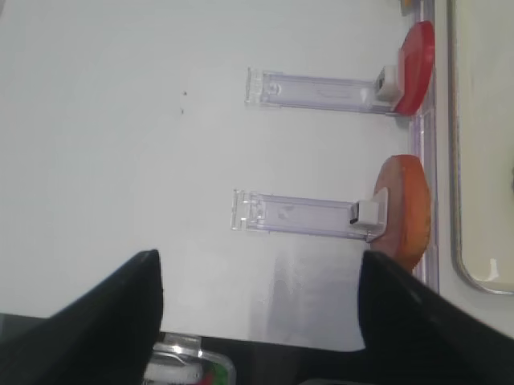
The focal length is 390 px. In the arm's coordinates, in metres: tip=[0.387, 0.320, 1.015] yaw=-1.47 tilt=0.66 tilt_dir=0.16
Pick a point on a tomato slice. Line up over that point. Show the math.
Tomato slice: at (414, 67)
Where the gripper would land: (270, 280)
Gap right in the picture: about 0.126 m
Gap up in the picture: about 0.174 m
Picture right, in the arm's axes = (cos(yaw), sin(yaw)) = (cos(-1.47), sin(-1.47)) = (0.101, -0.995)
Picture up, in the arm's axes = (-sin(yaw), cos(yaw)) = (0.995, 0.101)
Move = gap right * picture right + gap up * picture up = 0.126 * (0.101, -0.995) + 0.174 * (0.995, 0.101) = (0.186, -0.108) m
Goal = tip + move = (0.387, 0.320) + (0.186, -0.108) = (0.573, 0.212) m
Length of the move = sqrt(0.186^2 + (-0.108)^2) = 0.215 m
Lined up before the move (within 0.02 m)? 0.215 >= 0.02, so no
